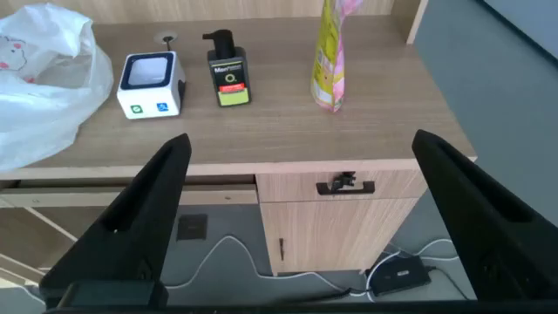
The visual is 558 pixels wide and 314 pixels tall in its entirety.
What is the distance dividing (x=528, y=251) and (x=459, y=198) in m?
0.03

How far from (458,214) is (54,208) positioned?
85.9cm

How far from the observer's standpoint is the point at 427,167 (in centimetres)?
11.1

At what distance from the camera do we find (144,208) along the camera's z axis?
85mm

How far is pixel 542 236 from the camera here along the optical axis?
2.74 inches

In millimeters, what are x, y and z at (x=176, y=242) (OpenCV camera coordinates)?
(-365, 317, 1042)

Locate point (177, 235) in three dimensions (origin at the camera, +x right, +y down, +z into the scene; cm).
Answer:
(-36.4, 29.6, 104.9)

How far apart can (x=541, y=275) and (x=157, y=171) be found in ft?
0.36

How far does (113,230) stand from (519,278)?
0.344 ft

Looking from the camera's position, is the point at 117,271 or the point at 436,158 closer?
the point at 117,271

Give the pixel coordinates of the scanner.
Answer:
[150,85]

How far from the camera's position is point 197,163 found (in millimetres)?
463

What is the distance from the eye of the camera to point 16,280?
3.115 feet

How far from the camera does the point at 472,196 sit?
0.08m

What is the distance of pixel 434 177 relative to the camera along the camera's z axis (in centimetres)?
10.5

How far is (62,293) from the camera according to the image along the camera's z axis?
6.3 centimetres
